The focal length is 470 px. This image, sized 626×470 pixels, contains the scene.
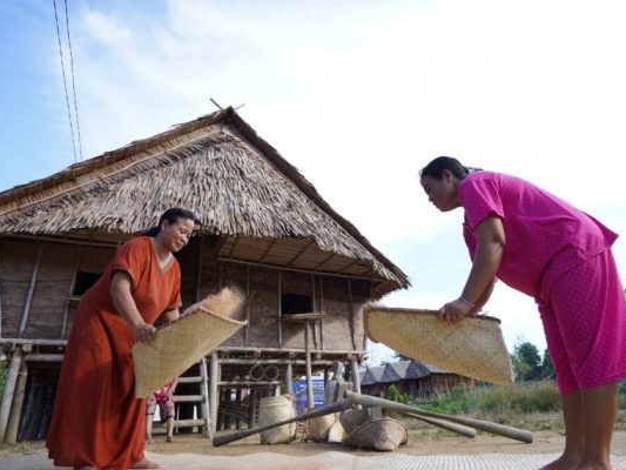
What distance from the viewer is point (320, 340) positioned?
31.0 ft

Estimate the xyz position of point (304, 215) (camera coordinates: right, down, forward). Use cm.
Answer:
(-15, -37, 903)

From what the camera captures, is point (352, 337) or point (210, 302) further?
point (352, 337)

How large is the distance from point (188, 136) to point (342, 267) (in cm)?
437

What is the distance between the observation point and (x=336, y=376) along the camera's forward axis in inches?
395

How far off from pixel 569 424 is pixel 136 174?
8703 millimetres

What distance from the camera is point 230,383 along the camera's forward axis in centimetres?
907

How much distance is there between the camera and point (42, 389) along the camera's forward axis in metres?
10.7

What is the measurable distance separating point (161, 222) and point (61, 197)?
20.9 feet

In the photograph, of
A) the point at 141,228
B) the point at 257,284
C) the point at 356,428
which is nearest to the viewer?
the point at 356,428

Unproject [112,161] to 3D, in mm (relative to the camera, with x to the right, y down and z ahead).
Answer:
(-3772, -1381, 9053)

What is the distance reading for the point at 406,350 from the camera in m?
2.21

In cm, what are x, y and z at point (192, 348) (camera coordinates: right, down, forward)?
(-62, 58, 246)

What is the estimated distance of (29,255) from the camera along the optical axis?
8.02m

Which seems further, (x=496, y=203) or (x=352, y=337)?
(x=352, y=337)

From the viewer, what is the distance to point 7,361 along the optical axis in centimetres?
785

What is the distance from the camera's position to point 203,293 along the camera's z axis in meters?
8.67

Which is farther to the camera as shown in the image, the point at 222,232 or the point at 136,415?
the point at 222,232

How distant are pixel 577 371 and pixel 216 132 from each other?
10.1 m

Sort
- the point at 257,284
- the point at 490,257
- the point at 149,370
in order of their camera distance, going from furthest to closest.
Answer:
1. the point at 257,284
2. the point at 149,370
3. the point at 490,257

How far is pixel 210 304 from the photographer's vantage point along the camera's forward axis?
274cm

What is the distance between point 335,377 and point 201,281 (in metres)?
3.61

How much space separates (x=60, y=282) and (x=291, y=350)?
13.7 feet
